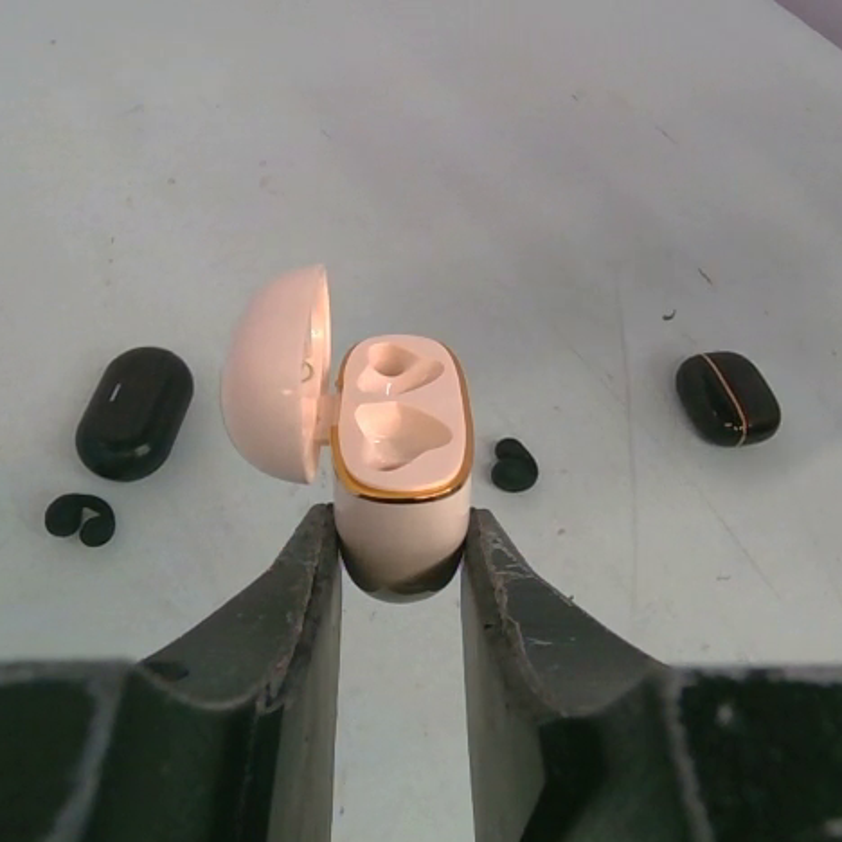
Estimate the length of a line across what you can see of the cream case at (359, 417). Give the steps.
Physical span ≈ 5.1 cm
Edges: (254, 299), (463, 534)
Span in the image = √((463 − 254)² + (534 − 299)²) = 314 px
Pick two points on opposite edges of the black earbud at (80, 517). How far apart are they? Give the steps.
Physical span ≈ 2.7 cm
Edges: (47, 507), (114, 528)
Span in the image = √((114 − 47)² + (528 − 507)²) = 70 px
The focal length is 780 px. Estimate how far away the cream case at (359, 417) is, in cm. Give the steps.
Distance = focal length × physical span / span in the image = 780 × 5.1 / 314 = 12.7 cm
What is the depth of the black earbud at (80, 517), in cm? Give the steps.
Distance = focal length × physical span / span in the image = 780 × 2.7 / 70 = 30.1 cm
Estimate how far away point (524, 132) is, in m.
0.522
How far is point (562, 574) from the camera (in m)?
0.336
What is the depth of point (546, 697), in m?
0.065
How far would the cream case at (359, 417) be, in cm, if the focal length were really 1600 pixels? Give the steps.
Distance = focal length × physical span / span in the image = 1600 × 5.1 / 314 = 26.0 cm
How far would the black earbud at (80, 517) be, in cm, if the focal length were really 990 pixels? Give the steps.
Distance = focal length × physical span / span in the image = 990 × 2.7 / 70 = 38.2 cm
